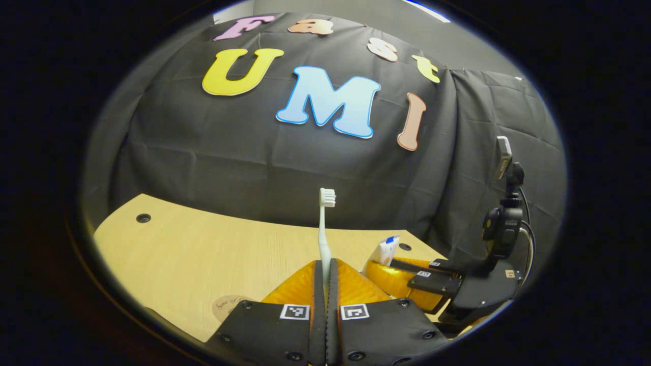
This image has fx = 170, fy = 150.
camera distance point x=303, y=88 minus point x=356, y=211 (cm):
-17
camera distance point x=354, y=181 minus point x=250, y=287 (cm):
45
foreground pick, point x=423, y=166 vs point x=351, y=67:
point x=351, y=67
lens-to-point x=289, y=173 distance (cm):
62
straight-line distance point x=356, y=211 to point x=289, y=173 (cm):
36
